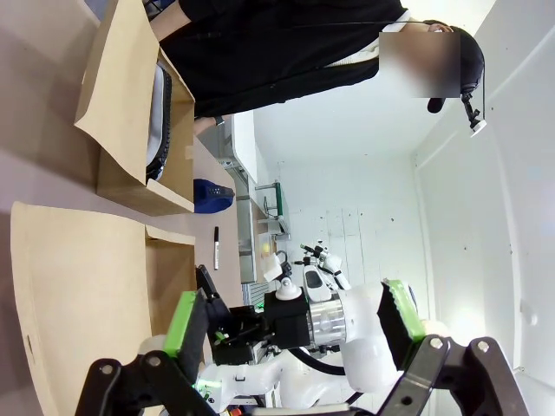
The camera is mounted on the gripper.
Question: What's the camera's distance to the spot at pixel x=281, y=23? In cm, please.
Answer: About 64.5 centimetres

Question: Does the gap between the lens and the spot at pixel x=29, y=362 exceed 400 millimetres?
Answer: No

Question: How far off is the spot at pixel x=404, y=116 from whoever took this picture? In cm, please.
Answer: About 269.9 centimetres

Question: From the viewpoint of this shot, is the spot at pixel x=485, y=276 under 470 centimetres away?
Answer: Yes

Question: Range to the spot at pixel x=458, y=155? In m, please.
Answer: About 2.338 metres

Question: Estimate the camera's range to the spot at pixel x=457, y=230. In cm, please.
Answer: About 242.2 centimetres

